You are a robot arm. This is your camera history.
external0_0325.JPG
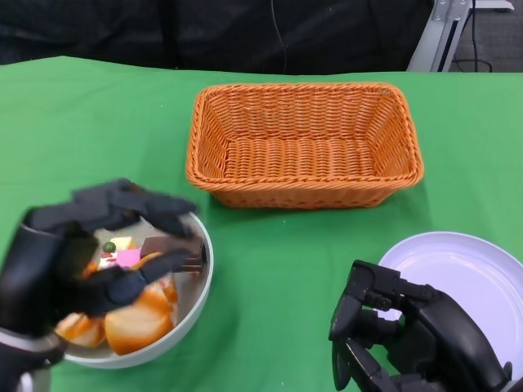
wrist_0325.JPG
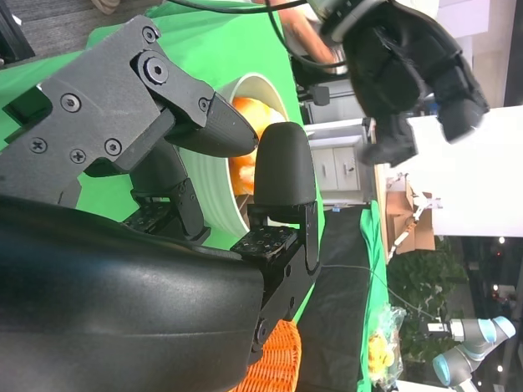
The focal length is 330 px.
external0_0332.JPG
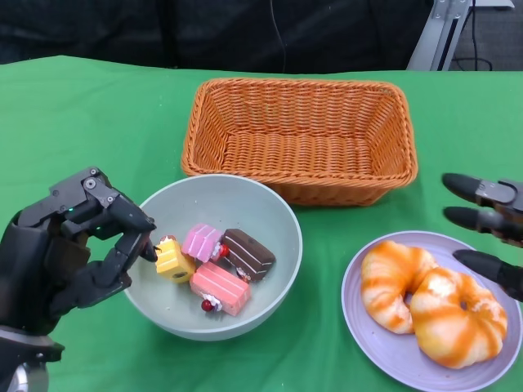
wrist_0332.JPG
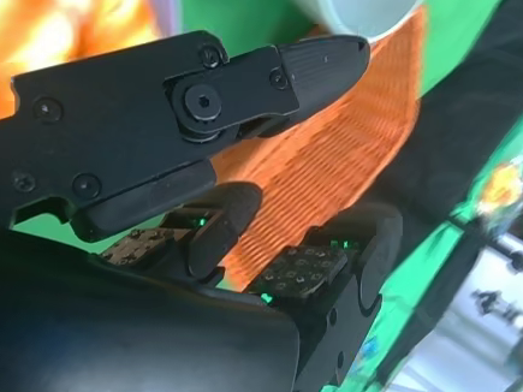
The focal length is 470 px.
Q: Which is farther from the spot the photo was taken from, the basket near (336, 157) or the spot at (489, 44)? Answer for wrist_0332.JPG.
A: It's the spot at (489, 44).
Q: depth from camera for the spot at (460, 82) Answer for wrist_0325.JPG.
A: I'd estimate 268 mm.
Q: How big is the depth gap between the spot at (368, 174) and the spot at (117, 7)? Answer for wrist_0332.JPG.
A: Something like 257 mm.
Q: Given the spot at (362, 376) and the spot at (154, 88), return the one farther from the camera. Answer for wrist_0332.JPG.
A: I think the spot at (362, 376).
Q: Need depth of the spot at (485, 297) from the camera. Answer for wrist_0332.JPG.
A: 1427 mm, roughly.
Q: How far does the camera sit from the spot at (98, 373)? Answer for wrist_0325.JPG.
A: Looks like 66 mm.
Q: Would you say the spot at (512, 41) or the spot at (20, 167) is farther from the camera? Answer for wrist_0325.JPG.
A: The more distant is the spot at (512, 41).
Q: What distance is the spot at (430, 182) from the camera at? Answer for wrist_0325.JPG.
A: 2583 mm or so.
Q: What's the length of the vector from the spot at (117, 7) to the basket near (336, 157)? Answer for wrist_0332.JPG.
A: About 307 mm.
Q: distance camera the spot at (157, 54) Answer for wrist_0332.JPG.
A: About 82 mm.
